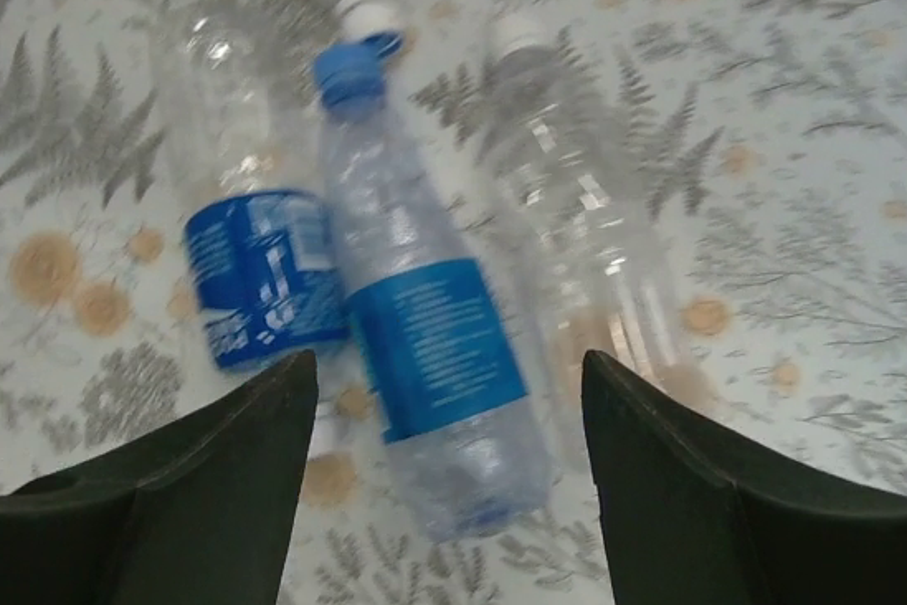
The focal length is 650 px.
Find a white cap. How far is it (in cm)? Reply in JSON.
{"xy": [512, 32], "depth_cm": 30.3}
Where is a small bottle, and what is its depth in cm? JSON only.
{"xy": [593, 271], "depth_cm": 31.7}
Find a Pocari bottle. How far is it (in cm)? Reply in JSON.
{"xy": [465, 445], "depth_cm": 25.4}
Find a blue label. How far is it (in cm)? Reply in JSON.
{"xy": [260, 247], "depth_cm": 26.7}
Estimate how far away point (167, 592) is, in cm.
7.4
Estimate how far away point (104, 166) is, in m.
0.35
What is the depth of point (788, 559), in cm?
5.7
